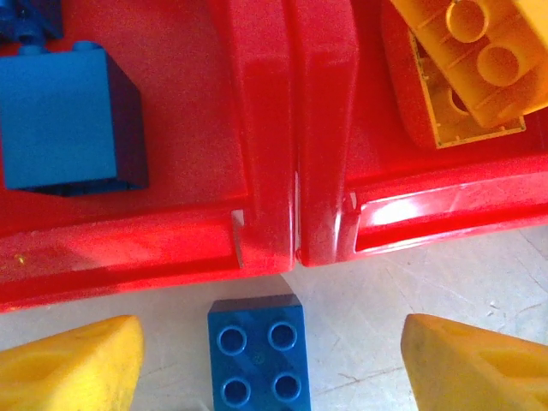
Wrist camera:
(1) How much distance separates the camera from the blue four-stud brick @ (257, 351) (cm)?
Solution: 10.8 cm
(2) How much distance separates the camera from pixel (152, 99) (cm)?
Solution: 12.9 cm
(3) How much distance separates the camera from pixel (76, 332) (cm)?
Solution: 7.8 cm
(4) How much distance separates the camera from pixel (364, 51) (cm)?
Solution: 13.1 cm
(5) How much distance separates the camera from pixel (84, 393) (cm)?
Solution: 6.5 cm
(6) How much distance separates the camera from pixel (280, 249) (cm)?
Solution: 8.7 cm
